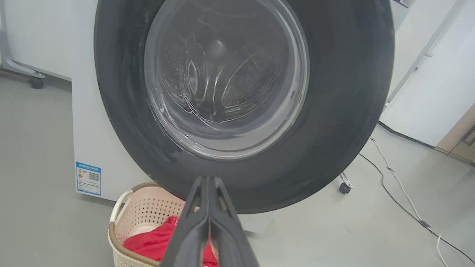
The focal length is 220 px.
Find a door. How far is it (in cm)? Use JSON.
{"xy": [342, 121], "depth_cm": 30.9}
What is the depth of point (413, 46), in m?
0.92
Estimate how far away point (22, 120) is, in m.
0.79
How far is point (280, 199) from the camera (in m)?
0.37
